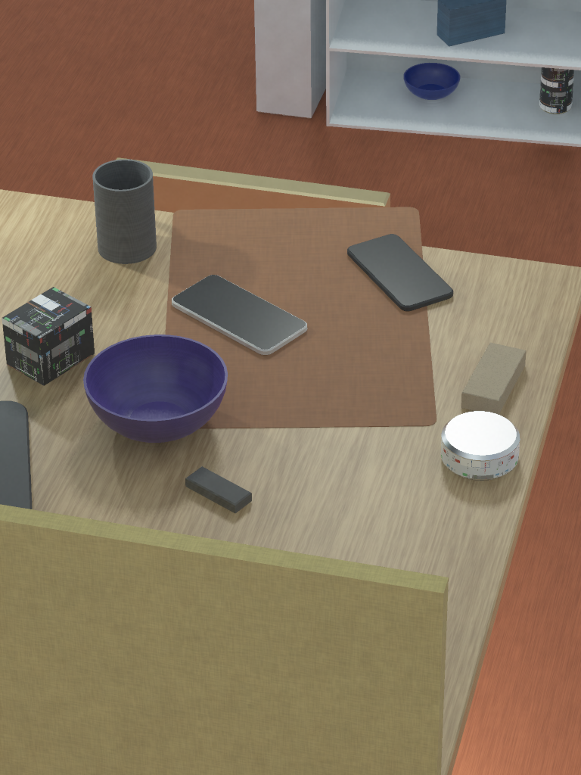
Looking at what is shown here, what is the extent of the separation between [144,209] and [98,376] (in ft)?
0.986

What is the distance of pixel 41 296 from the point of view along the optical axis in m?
2.737

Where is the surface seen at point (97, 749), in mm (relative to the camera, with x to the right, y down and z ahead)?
(-175, 329, 2167)

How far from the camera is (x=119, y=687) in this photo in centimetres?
211.1

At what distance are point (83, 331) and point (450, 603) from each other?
582mm

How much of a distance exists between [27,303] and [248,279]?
295mm

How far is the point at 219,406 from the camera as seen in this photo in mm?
2679

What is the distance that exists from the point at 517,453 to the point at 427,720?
23.30 inches

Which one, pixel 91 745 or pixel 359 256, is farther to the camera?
pixel 359 256

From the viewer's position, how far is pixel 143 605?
204.2 centimetres

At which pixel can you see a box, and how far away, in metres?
(493, 378), 2.677 metres

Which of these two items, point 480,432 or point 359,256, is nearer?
point 480,432

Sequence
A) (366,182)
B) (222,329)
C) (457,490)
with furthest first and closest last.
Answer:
(366,182)
(222,329)
(457,490)

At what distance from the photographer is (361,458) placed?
2603 millimetres

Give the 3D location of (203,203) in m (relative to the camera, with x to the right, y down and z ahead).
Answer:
(-0.155, -0.328, 4.251)

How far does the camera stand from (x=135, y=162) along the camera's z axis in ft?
9.511

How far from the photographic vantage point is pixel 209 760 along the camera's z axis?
2.138 meters

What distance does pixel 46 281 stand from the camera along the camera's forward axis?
2.882 meters
